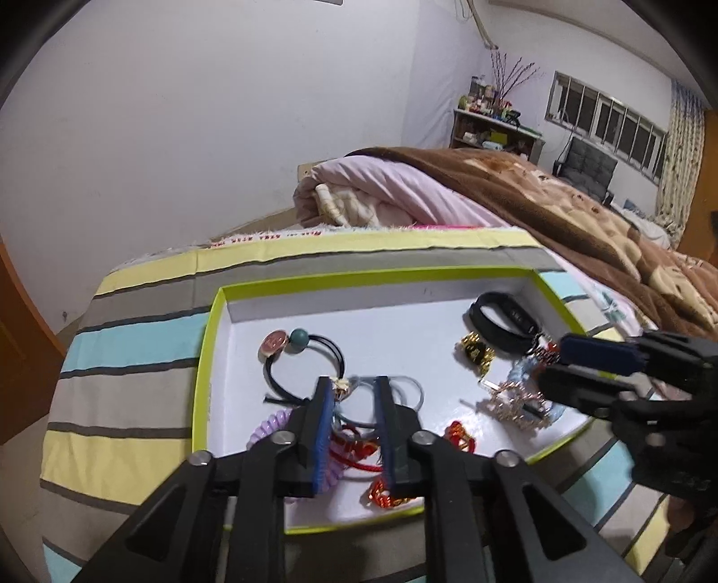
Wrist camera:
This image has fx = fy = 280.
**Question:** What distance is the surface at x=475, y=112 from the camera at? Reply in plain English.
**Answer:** The surface at x=475, y=112 is at a depth of 170.0 centimetres.

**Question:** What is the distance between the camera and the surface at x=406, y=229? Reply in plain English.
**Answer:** The z-distance from the camera to the surface at x=406, y=229 is 31.1 centimetres.

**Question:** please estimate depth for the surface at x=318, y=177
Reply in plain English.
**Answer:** The camera sees the surface at x=318, y=177 at a depth of 55.0 centimetres.

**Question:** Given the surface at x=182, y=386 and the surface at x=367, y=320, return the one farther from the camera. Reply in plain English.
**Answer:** In this photo, of the surface at x=182, y=386 and the surface at x=367, y=320, the more distant one is the surface at x=367, y=320.

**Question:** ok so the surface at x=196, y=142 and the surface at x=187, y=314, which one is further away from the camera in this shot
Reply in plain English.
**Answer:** For the surface at x=196, y=142 versus the surface at x=187, y=314, the deeper object is the surface at x=196, y=142.

